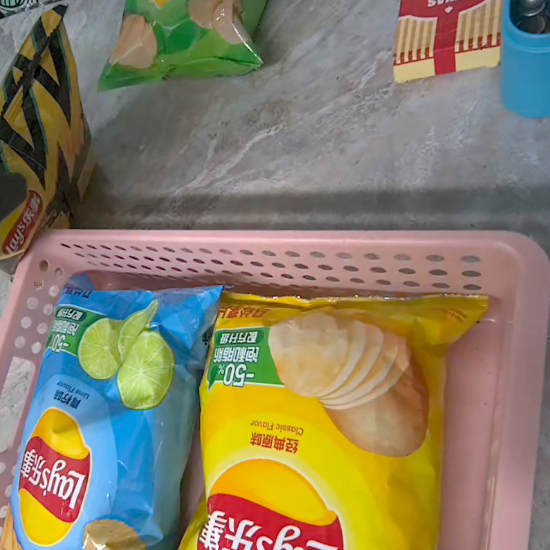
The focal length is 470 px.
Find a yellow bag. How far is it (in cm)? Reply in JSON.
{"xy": [322, 389], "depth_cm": 23.2}
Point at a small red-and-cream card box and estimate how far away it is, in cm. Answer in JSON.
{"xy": [452, 1], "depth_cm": 30.5}
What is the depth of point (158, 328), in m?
0.29
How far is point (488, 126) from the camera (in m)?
0.29
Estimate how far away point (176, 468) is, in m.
0.28
